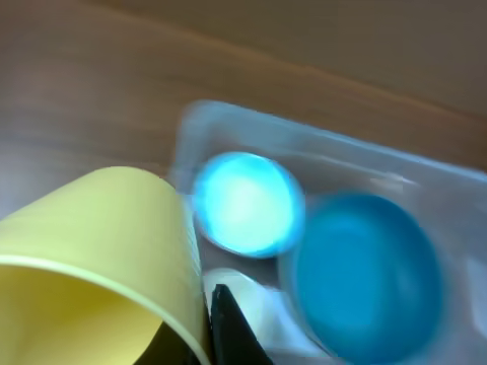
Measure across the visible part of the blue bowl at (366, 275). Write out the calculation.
Real size ~ 18.2 cm
Edge pixels: (292, 278), (441, 278)
Size in pixels = 441 - 292 = 149 px
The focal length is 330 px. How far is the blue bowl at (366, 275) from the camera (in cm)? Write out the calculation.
Distance from the camera = focal length * real size / size in pixels = 330 * 18.2 / 149 = 40.3 cm
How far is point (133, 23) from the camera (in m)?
0.51
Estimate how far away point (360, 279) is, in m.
0.42
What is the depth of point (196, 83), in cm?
49.6
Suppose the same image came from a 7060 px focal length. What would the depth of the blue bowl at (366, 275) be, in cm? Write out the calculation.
Distance from the camera = focal length * real size / size in pixels = 7060 * 18.2 / 149 = 862.4 cm
